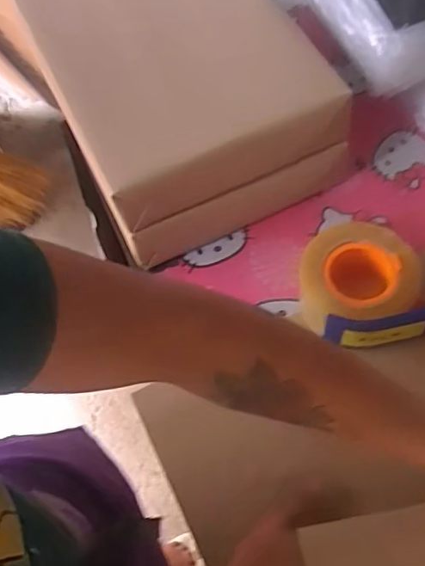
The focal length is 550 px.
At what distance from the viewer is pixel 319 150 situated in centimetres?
59.8

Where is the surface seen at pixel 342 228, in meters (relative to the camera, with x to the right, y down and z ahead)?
(0.141, -0.056, 0.582)

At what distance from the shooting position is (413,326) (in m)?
0.53

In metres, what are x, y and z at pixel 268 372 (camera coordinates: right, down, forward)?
(0.038, 0.059, 0.351)

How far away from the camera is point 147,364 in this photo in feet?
1.13

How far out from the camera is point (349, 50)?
68.5 cm

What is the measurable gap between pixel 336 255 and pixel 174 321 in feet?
0.91

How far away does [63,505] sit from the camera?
49.9 cm

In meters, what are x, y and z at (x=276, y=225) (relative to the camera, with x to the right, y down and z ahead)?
(0.078, -0.064, 0.649)

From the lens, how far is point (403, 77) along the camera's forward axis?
62.4cm

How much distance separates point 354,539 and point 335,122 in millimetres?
405

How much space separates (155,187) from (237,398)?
25.0 cm

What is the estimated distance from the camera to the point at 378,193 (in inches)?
25.95

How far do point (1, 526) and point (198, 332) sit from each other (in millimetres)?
148

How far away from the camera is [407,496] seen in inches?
17.95

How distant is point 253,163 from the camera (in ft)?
1.85
